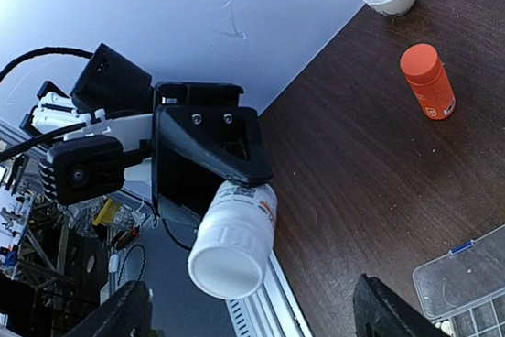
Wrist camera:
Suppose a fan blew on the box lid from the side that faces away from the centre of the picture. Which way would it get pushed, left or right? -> left
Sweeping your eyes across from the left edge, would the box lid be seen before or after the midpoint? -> after
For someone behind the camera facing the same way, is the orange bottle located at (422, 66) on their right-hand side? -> yes
